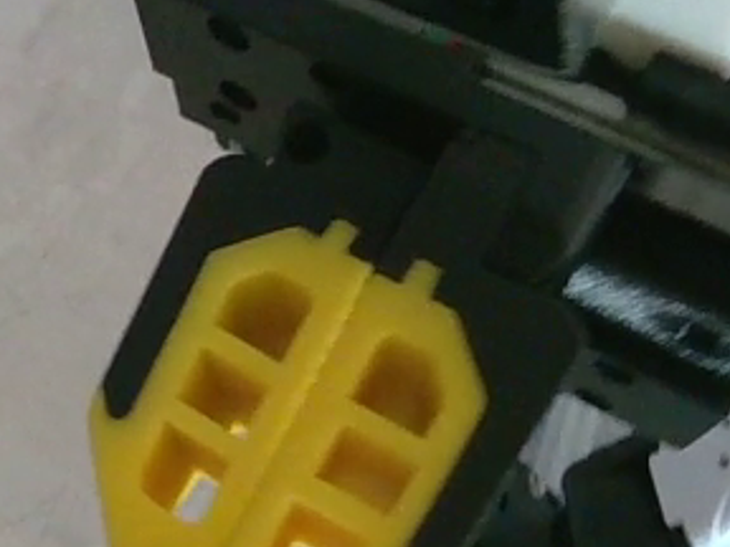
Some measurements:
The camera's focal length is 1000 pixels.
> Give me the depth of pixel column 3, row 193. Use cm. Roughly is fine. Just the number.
49
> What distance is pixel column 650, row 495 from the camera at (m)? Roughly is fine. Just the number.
0.50
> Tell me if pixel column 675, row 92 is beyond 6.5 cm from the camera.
Yes
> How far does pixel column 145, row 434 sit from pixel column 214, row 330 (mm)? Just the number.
16
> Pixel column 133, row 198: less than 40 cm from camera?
No
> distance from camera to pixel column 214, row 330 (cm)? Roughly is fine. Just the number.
13
